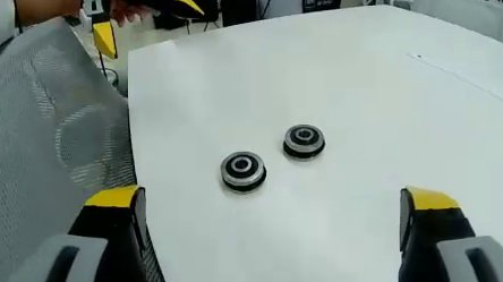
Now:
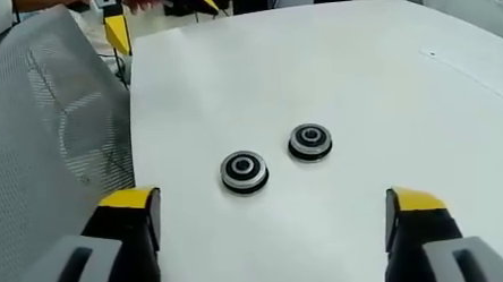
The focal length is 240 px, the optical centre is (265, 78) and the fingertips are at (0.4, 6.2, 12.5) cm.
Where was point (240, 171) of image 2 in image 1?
[239, 170]
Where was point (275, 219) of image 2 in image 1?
[274, 216]
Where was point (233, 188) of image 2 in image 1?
[233, 186]
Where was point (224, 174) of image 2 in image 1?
[224, 173]
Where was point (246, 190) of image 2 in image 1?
[245, 187]
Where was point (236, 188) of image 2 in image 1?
[235, 186]
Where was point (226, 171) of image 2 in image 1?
[225, 170]
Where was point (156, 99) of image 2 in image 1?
[153, 107]
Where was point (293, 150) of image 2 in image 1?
[288, 148]
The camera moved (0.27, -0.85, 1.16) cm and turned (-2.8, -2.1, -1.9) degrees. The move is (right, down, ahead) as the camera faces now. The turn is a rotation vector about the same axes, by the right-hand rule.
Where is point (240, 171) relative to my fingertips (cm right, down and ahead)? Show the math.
Match in image 1: (239, 170)
Lens distortion: small
With the camera's turn undone = (239, 170) rotated by (2.8, 2.1, 1.9) degrees = (245, 156)
Parallax in y = 156 - 171 = -15 px
Pixels from centre = 156 - 78 = 78 px
Depth = (focal length * move down - pixels from centre * move ahead) / parallax = (240 * (-0.85) - 78 * 1.16) / (-15) = (-204 - 90.48) / (-15) = -294.48 / (-15) = 19.6 cm
Right of the camera ≈ -2.1 cm
Down from the camera ≈ 8.1 cm
From the fingertips = (right, down, depth) - fingertips = (-2.1, 8.1, 19.6) - (0.4, 6.2, 12.5) = (-2.5, 1.9, 7.1) cm
Would closing now pinch that exact spot? no
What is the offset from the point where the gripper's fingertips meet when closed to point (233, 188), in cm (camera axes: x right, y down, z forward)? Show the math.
Match in image 1: (233, 186)
Lens distortion: small
With the camera's turn undone = (233, 186) rotated by (2.8, 2.1, 1.9) degrees = (239, 171)
Parallax in y = 171 - 188 = -17 px
Pixels from centre = 171 - 78 = 93 px
Depth = (focal length * move down - pixels from centre * move ahead) / parallax = (240 * (-0.85) - 93 * 1.16) / (-17) = (-204 - 107.88) / (-17) = -311.88 / (-17) = 18.3 cm
Right of the camera ≈ -2.6 cm
Down from the camera ≈ 9.2 cm
From the fingertips = (right, down, depth) - fingertips = (-2.6, 9.2, 18.3) - (0.4, 6.2, 12.5) = (-3.0, 3.0, 5.8) cm
Would closing now pinch that exact spot? no
